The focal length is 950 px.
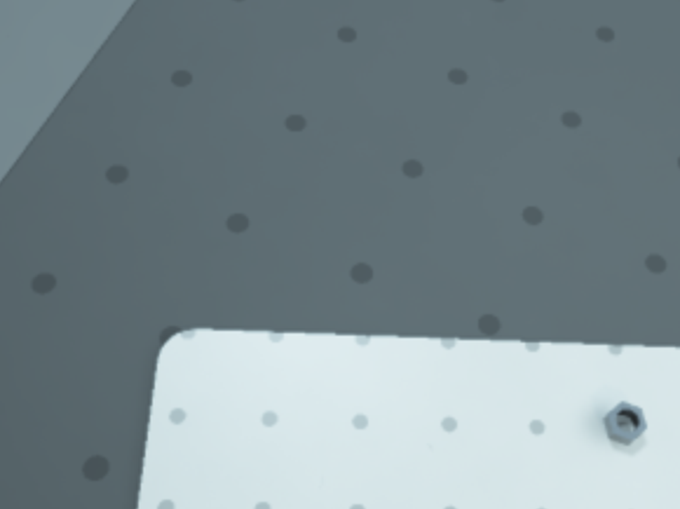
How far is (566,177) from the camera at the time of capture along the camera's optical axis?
15.12 inches

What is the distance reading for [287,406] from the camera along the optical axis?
33.5 centimetres

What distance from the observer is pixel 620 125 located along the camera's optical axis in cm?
39.7

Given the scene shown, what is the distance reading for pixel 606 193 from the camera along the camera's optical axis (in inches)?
15.00

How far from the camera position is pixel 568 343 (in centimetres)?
35.0

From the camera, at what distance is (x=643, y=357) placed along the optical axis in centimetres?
34.6

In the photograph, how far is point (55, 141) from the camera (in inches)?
15.20

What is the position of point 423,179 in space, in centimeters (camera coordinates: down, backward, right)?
(-3.0, -38.2, 3.4)

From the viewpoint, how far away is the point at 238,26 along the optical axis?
0.42 m

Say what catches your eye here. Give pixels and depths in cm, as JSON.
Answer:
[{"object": "nut", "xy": [634, 416], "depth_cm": 33.1}]
